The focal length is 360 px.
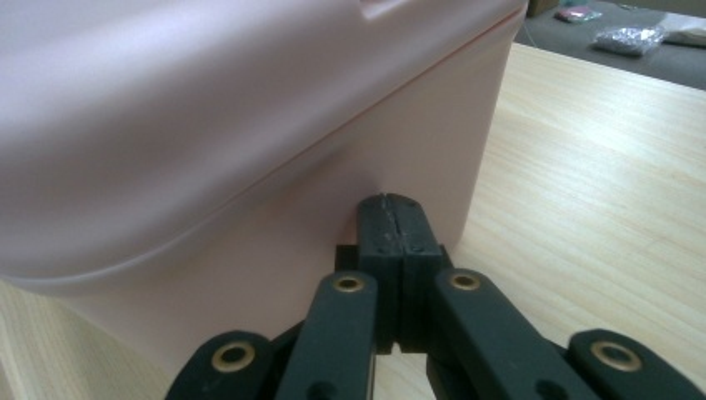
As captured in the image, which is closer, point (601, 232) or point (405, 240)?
point (405, 240)

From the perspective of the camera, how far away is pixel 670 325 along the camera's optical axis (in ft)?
0.56

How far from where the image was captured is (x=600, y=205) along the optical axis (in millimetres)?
221

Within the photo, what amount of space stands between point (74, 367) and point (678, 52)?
7.328ft

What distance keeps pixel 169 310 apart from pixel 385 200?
0.206ft

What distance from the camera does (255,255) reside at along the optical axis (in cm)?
8.3

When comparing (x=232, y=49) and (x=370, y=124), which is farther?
(x=370, y=124)

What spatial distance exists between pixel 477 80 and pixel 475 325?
0.09 meters

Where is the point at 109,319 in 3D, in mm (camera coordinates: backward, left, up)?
(-72, 49, -24)

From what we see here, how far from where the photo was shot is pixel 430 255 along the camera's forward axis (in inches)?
3.06

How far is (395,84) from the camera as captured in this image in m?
0.09

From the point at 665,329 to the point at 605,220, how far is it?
0.214ft

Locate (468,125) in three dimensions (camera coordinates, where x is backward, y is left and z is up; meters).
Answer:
(-0.139, -0.045, 0.028)

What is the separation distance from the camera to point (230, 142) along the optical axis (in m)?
0.07

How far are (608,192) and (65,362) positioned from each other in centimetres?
31.7

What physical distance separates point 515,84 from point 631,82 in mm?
97

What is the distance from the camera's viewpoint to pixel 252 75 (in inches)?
2.67

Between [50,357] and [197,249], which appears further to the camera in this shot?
[50,357]

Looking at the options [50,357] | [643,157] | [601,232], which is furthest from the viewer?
[643,157]

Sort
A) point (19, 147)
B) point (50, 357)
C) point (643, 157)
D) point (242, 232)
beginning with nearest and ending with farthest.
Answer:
point (19, 147), point (242, 232), point (50, 357), point (643, 157)

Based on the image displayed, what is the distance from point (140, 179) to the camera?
0.06 m

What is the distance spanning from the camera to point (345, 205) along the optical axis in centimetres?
9.8

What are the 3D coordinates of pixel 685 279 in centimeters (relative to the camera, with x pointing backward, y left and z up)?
(-18.5, -17.1, -4.1)
